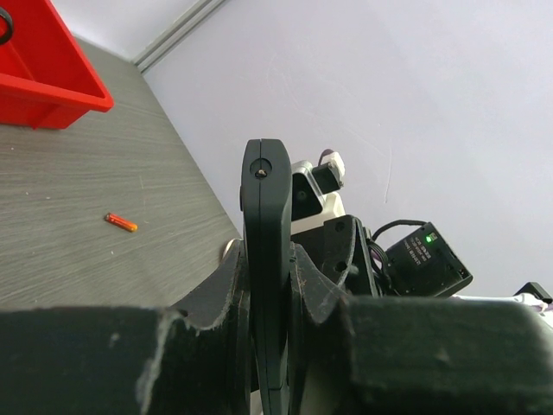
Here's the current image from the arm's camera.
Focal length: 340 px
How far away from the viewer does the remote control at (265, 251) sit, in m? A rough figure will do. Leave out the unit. 0.09
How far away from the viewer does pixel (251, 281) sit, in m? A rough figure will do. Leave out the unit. 0.10
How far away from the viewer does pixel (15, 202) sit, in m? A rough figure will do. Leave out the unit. 0.33
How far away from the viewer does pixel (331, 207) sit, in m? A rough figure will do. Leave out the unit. 0.27
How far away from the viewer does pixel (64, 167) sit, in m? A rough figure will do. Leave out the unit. 0.41
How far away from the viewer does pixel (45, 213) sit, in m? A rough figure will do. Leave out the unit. 0.35
